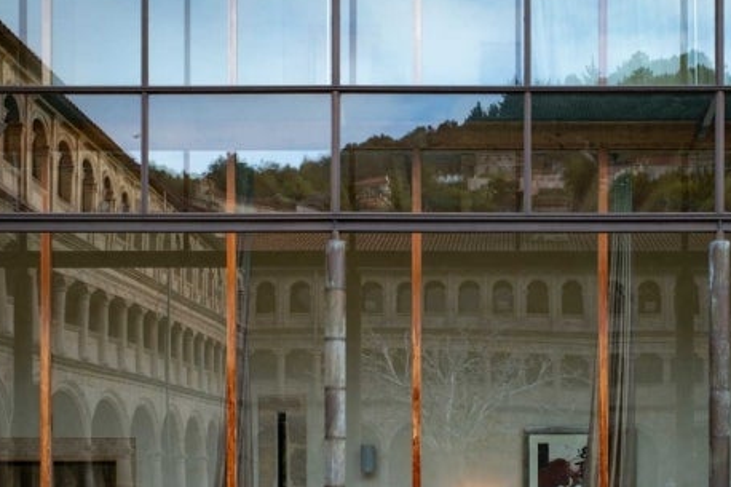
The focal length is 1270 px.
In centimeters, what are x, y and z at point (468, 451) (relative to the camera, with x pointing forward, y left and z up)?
(1376, -112, -227)

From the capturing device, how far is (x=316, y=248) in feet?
43.4

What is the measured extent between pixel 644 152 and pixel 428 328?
9.53ft

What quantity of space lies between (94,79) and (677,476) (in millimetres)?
7337

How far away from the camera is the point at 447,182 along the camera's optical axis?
507 inches

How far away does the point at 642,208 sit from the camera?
12.7 m

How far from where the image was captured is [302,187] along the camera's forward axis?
42.4 ft

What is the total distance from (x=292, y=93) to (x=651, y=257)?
4.07m

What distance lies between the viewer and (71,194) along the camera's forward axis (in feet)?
42.3

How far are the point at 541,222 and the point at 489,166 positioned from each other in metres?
0.78

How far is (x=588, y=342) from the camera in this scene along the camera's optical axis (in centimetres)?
1318

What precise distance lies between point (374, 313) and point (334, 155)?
1.86 meters

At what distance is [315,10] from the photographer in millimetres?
13145

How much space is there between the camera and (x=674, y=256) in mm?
13201

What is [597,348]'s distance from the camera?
43.0 ft

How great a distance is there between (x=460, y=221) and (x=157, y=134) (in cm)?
317

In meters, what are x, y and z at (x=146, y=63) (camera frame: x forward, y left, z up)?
(13.02, 2.21, 1.82)

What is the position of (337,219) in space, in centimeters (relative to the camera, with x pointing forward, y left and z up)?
(1264, 28, 24)
